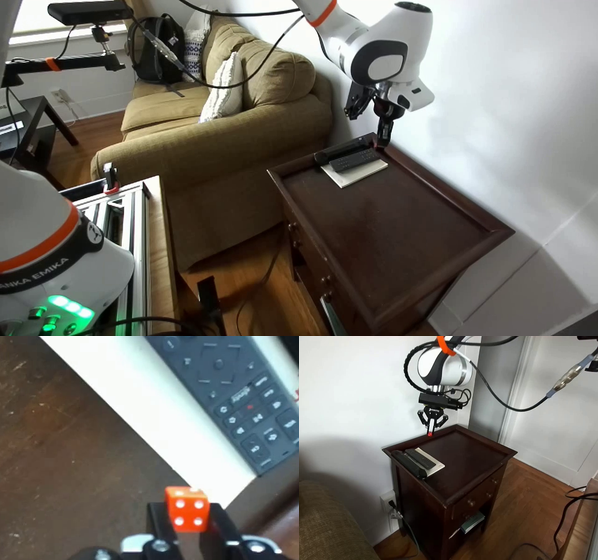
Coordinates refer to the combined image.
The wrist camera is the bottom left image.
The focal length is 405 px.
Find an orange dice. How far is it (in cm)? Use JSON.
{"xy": [188, 513], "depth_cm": 15.9}
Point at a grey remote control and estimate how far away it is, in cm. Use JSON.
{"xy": [222, 364], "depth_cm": 22.8}
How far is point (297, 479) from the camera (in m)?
0.291
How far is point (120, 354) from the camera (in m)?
0.245
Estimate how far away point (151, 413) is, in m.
0.260
